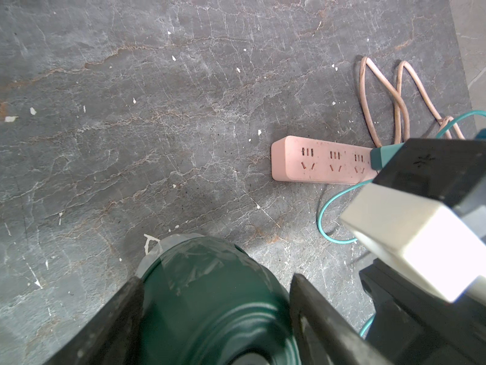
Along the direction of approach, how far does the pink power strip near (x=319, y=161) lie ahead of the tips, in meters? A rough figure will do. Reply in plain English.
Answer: Around 0.14 meters to go.
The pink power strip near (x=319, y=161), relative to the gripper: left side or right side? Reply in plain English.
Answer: Should be right.
